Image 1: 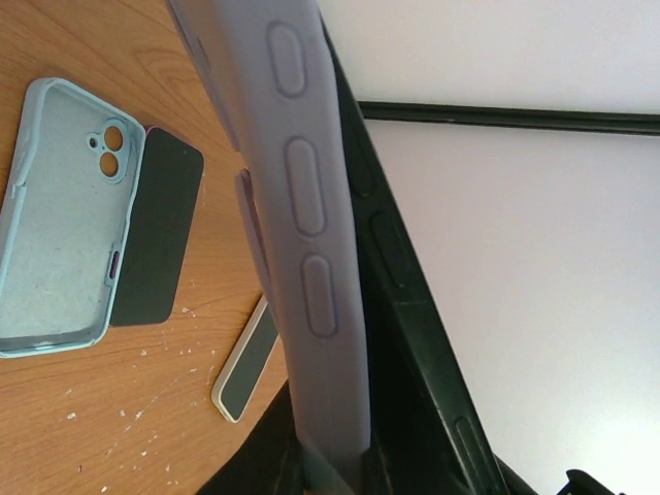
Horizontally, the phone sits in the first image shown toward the left.
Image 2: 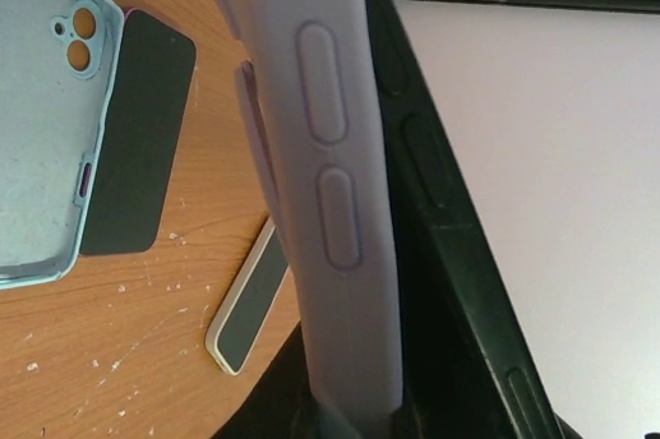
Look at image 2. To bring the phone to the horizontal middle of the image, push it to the right.
